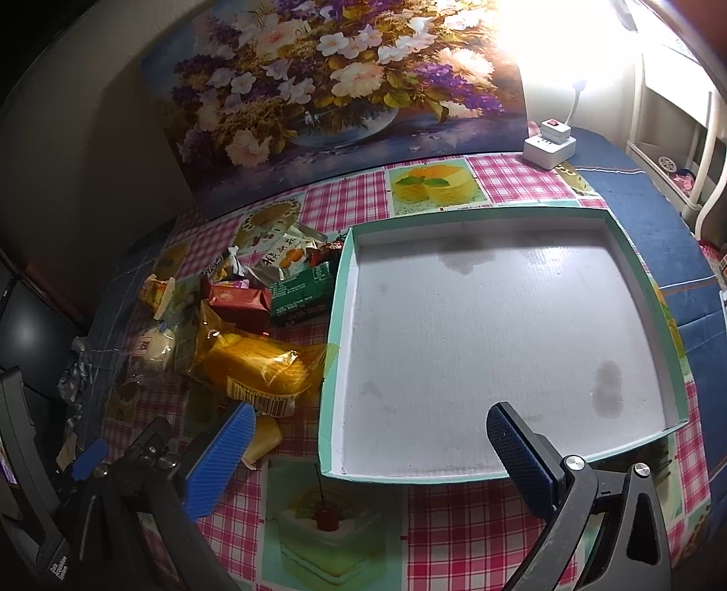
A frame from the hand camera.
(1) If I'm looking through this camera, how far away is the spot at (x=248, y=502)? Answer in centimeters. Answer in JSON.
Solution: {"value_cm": 18.9}
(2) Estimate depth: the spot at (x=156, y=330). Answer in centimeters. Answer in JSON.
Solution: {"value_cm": 28.8}
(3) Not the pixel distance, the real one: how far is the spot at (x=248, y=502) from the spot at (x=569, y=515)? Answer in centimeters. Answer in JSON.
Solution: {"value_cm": 23.9}
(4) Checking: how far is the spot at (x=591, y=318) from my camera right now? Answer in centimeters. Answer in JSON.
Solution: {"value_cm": 18.7}
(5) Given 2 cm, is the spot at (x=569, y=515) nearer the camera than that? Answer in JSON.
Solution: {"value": false}
